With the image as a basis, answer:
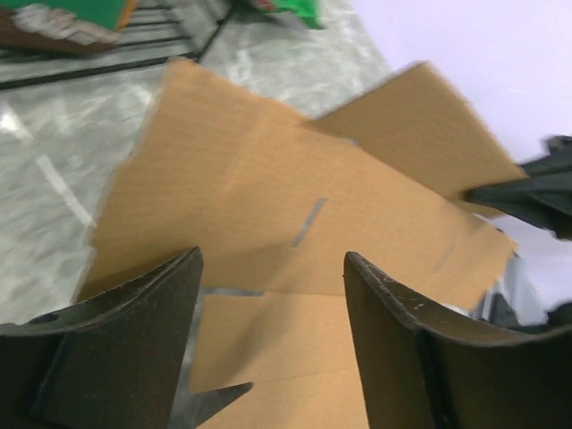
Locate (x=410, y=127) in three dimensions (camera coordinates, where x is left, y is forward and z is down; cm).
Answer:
(-5.5, 15.4, -3.9)

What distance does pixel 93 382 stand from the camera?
6.8 cm

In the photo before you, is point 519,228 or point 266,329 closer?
point 266,329

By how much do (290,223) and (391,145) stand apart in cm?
6.2

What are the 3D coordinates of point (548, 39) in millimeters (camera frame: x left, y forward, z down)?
(-406, 534, -273)

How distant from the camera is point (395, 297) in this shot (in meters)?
0.094

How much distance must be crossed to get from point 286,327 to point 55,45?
0.718 feet

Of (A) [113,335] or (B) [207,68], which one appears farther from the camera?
(B) [207,68]

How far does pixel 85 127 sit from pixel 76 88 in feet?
0.097

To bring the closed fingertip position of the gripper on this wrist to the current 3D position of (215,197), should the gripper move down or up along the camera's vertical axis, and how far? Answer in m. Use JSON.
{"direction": "up", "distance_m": 0.025}

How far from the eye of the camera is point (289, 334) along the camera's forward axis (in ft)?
0.673

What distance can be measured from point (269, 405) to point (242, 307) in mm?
70

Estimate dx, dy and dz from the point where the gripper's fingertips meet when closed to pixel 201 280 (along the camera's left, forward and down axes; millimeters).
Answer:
(32, 11, 11)

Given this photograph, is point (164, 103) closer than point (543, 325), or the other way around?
point (164, 103)

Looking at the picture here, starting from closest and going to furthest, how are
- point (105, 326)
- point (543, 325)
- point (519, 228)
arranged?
1. point (105, 326)
2. point (543, 325)
3. point (519, 228)

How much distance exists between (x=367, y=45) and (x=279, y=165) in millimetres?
559

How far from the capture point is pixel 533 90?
57.0 centimetres

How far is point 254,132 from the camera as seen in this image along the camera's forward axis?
0.135 m

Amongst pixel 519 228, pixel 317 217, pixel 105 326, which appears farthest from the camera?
pixel 519 228

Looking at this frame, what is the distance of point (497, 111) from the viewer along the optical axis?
1.999 feet

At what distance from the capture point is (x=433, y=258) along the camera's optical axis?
0.274 m

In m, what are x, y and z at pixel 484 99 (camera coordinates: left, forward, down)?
(-0.353, 0.612, -0.207)

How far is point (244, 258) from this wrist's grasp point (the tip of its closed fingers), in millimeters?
24

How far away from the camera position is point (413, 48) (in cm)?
63.7

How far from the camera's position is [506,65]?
57.5 cm

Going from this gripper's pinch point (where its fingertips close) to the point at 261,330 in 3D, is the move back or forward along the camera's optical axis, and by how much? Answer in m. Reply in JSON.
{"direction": "forward", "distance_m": 0.039}

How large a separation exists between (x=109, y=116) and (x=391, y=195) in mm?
197
